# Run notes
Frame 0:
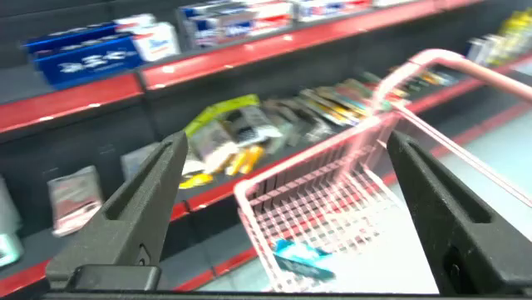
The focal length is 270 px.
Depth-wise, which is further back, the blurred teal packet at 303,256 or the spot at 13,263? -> spot at 13,263
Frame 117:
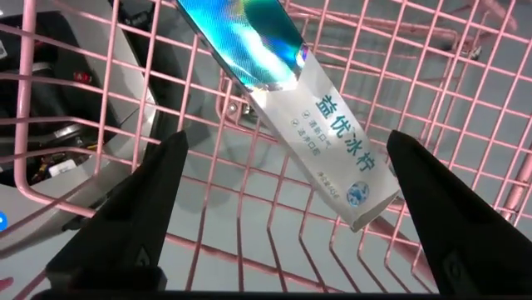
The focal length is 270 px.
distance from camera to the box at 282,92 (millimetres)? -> 142
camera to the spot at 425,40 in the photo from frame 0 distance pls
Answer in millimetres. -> 1395
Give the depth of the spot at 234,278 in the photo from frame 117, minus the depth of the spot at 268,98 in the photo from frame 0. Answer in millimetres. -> -382
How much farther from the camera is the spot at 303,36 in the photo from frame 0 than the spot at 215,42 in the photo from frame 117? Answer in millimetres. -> 537
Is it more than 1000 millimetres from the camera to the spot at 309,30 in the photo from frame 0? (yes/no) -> no
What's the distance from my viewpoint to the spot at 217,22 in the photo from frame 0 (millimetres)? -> 583
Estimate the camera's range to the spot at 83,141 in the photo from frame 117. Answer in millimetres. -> 640
